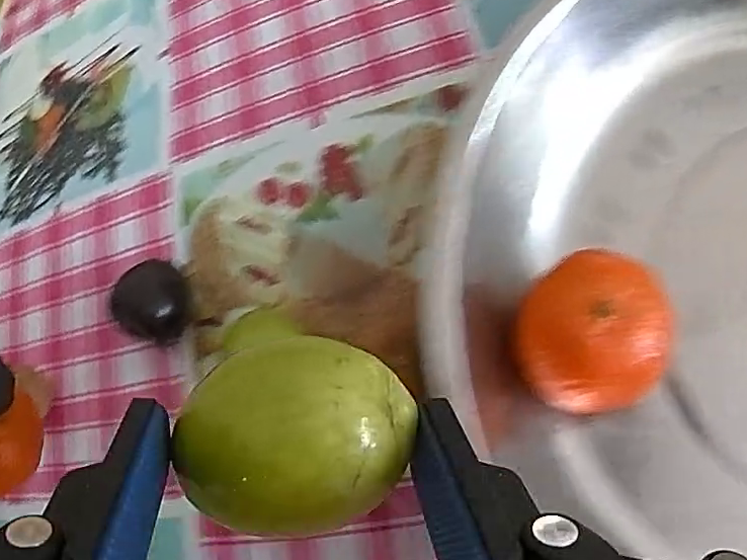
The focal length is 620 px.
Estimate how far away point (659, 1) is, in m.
0.16
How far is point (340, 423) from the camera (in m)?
0.10
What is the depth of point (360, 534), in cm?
16.9
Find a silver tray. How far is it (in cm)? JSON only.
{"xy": [728, 73], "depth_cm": 15.8}
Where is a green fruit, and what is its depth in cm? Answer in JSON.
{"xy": [295, 438], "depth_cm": 10.3}
